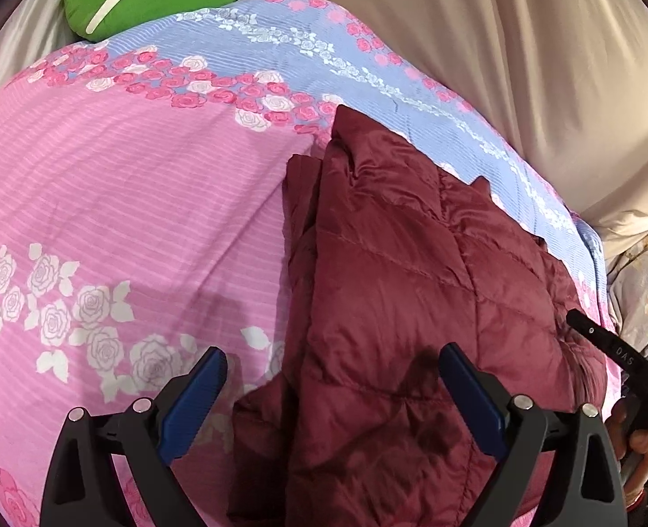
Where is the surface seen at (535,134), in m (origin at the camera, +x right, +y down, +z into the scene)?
(0.506, -0.317, 0.454)

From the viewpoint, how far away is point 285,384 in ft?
0.364

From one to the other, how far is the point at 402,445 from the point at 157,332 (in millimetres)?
118

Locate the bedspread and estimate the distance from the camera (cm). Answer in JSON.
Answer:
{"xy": [132, 211], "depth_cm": 12.8}

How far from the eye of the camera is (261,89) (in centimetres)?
25.1

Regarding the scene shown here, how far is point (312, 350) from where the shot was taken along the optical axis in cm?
9.9

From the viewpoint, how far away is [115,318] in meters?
0.098

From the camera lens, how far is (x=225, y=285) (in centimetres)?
13.3

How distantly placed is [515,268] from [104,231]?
0.900 ft

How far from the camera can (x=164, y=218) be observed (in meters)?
0.135

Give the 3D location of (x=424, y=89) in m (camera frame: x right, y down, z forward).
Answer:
(0.200, -0.351, 0.441)

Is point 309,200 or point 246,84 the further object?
point 246,84

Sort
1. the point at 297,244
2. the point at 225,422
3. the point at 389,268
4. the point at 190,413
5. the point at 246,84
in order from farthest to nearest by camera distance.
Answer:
1. the point at 246,84
2. the point at 297,244
3. the point at 389,268
4. the point at 225,422
5. the point at 190,413

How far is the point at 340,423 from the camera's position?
3.53 inches

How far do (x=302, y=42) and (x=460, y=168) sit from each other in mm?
323

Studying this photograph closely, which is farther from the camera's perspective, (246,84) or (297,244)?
(246,84)

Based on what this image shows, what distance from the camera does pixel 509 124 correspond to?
1.550 feet

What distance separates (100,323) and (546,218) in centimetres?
75.8
